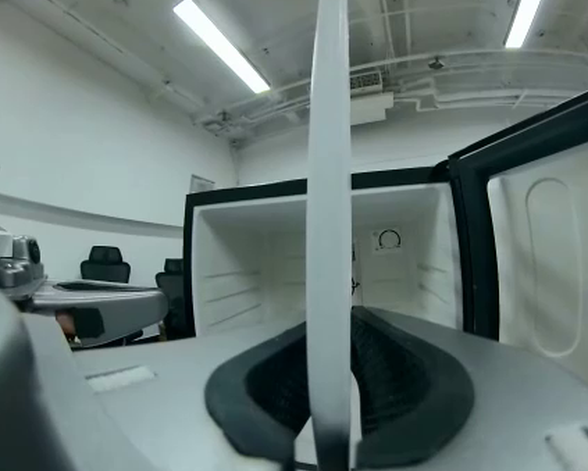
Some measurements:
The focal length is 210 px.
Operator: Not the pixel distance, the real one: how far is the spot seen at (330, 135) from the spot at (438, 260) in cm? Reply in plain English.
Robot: The real-world distance between the spot seen at (330, 135) and the spot at (438, 260) is approximately 25.7 cm.
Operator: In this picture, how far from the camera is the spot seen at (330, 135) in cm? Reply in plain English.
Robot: Judging by eye, the spot seen at (330, 135) is 7.2 cm from the camera.
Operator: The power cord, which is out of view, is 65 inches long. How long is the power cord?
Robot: The power cord is 65 inches long.
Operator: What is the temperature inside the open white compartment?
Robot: The photo can't show what the temperature in there is.
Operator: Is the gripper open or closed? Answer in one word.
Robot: Open
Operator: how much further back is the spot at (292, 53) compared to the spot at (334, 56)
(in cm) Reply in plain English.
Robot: Measured from the camera, the spot at (292, 53) sits behind the spot at (334, 56) by 187.1 cm.
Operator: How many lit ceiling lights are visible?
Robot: Two lights
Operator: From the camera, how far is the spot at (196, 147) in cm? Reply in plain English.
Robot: The spot at (196, 147) has a depth from the camera of 288.0 cm.
